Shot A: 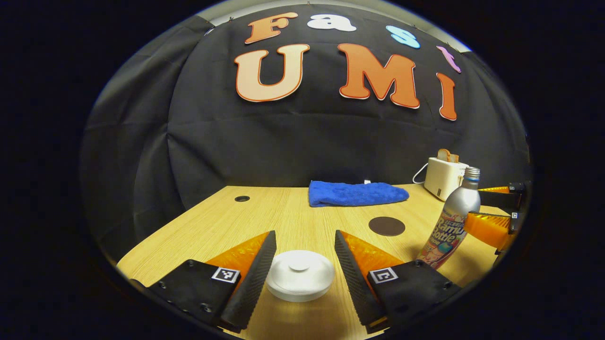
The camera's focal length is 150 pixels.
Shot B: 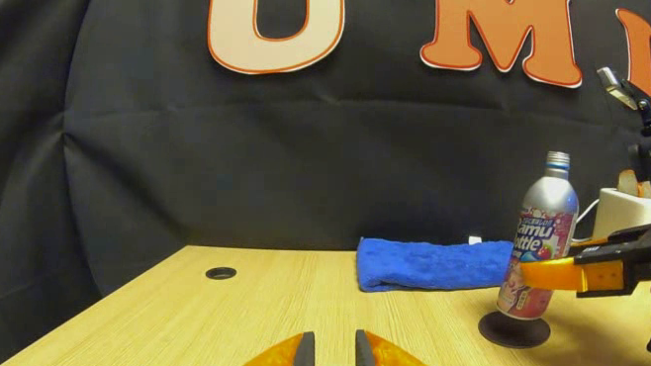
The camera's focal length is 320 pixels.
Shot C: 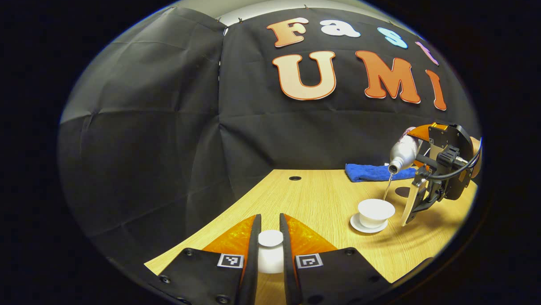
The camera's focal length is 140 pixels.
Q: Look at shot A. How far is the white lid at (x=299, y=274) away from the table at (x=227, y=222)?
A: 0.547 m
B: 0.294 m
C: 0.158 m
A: B: 0.294 m
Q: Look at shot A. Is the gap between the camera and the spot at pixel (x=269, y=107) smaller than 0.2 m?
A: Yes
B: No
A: B: No
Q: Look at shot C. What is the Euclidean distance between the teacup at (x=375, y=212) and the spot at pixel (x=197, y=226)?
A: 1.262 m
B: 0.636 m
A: B: 0.636 m
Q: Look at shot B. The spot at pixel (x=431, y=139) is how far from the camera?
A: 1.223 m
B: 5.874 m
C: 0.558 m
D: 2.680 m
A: C: 0.558 m
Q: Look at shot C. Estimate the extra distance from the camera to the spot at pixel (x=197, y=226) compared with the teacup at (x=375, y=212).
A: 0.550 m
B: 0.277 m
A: B: 0.277 m
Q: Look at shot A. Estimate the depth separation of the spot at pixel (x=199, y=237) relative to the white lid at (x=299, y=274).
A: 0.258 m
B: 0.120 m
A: B: 0.120 m
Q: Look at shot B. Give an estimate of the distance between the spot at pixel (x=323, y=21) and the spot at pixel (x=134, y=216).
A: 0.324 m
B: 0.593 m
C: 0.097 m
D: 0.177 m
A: B: 0.593 m
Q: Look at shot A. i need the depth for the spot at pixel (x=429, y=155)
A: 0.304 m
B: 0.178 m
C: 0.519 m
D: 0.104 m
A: C: 0.519 m
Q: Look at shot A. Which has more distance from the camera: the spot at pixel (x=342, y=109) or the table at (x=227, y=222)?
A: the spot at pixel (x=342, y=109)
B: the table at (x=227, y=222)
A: A: the spot at pixel (x=342, y=109)
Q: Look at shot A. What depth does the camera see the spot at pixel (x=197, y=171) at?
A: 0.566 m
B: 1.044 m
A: A: 0.566 m
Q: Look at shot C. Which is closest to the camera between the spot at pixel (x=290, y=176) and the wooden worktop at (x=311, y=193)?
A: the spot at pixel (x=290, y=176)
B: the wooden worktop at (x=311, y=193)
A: B: the wooden worktop at (x=311, y=193)
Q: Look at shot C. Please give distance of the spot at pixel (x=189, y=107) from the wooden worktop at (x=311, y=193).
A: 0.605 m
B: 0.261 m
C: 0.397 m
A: A: 0.605 m
